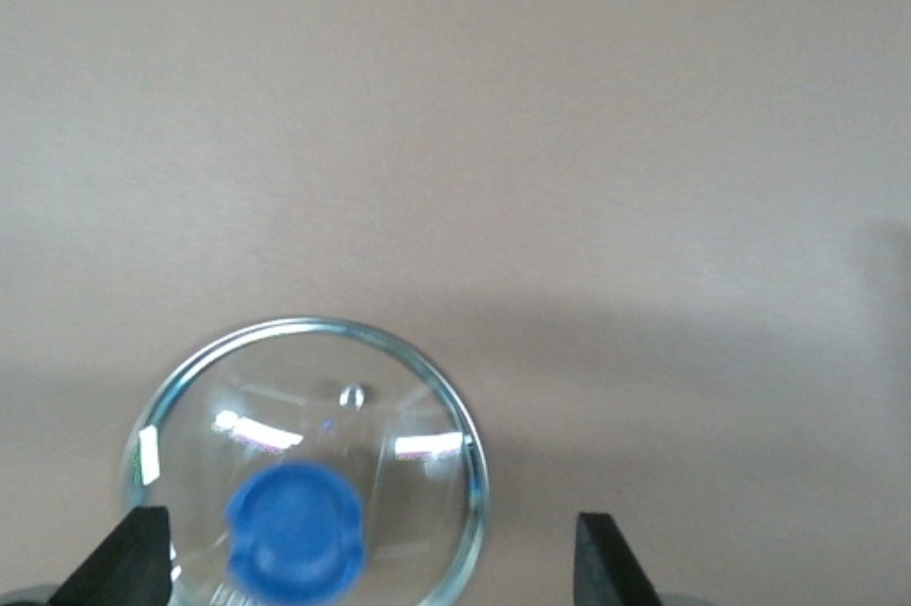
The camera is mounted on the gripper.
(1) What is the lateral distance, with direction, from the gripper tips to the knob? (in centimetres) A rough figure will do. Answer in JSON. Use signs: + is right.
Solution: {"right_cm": -4}
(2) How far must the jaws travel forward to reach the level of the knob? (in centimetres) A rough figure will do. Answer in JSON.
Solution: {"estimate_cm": 11}
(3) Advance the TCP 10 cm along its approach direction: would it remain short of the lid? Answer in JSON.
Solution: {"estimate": true}
